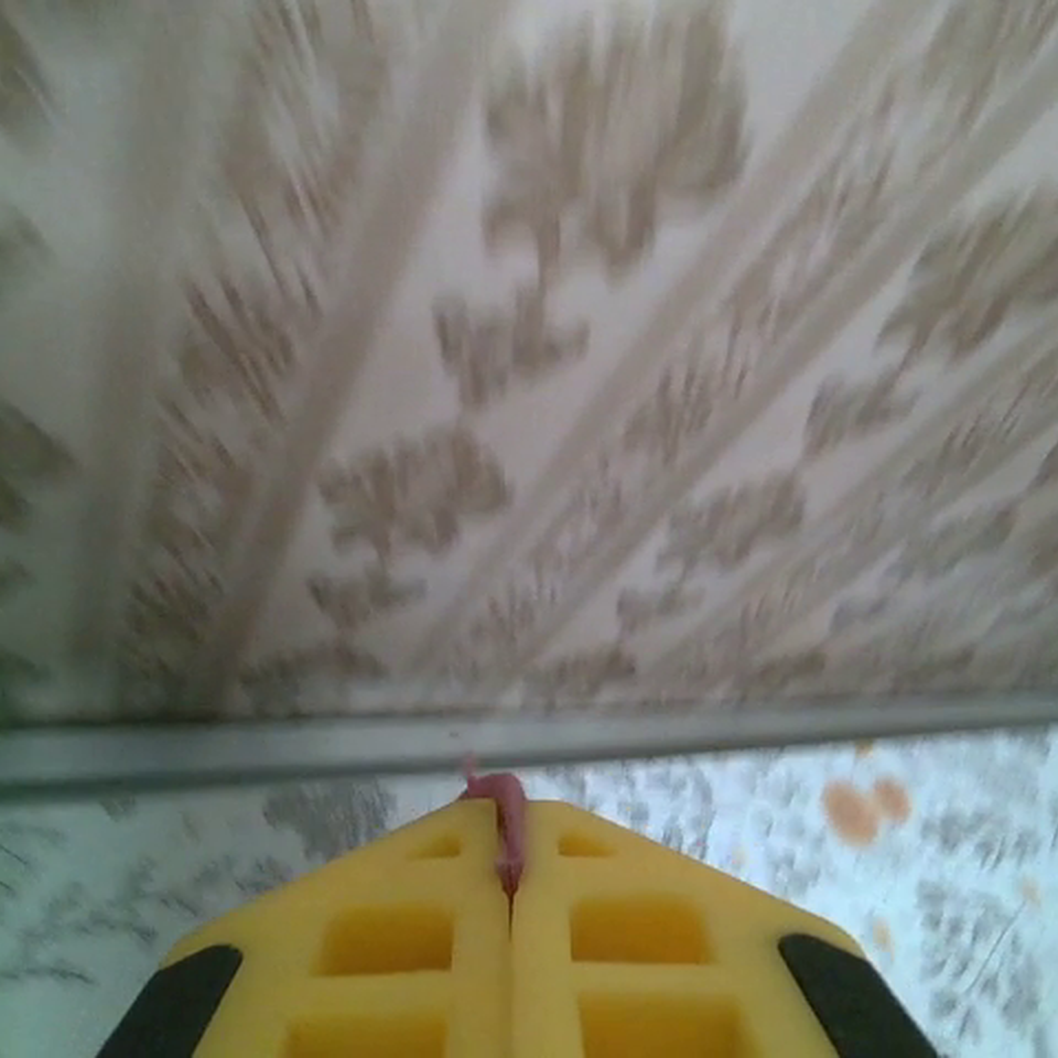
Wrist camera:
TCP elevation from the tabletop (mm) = 284
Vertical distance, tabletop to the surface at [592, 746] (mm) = 0
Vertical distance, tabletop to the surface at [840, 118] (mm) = 320
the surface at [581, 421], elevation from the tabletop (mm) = 209
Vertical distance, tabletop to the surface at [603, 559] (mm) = 133
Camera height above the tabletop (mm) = 369
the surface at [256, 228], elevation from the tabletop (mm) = 253
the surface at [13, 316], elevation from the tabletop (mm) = 215
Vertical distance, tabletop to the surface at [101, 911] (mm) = 0
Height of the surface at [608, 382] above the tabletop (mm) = 227
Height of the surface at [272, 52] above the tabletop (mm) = 293
